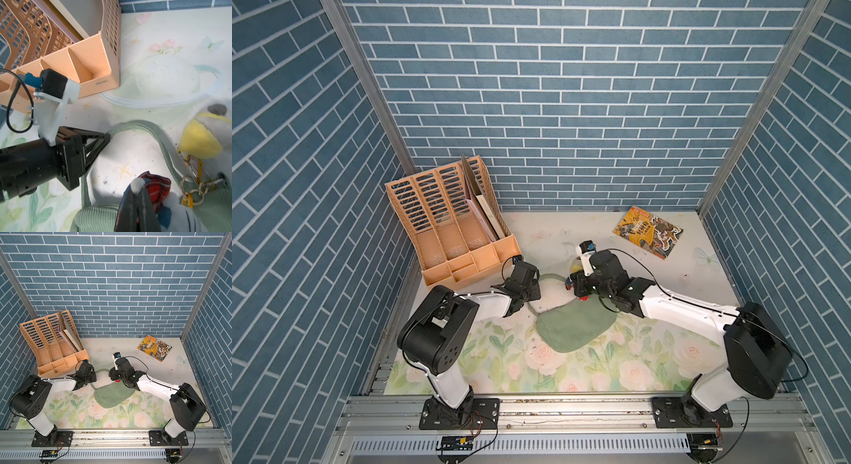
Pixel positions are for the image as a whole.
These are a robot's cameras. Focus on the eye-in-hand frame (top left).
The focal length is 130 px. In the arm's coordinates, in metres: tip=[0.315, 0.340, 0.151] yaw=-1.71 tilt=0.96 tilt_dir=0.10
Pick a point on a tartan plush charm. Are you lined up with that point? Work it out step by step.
Tartan plush charm: pixel (157, 187)
Where the gripper would land, going straight down: (161, 192)
Offset right in the picture ~ 0.018 m (measured in the arm's xy plane; from this camera angle, the point appears left of the landing spot)
Offset up in the picture ~ 0.004 m
Picture right, in the arm's axes = (cos(yaw), sin(yaw)) = (cos(-1.71), sin(-1.71)) = (-0.139, -0.990)
Picture up, in the arm's axes = (-sin(yaw), cos(yaw)) = (0.990, -0.139)
Move = offset right * picture right + offset up * picture up = 0.018 * (-0.139, -0.990) + 0.004 * (0.990, -0.139) = (0.001, -0.018) m
Goal = tip + move = (0.315, 0.340) + (0.001, -0.018) = (0.316, 0.322) m
Length of the move = sqrt(0.001**2 + (-0.018)**2) = 0.018 m
Lined up (within 0.02 m)? 0.018 < 0.02, so yes
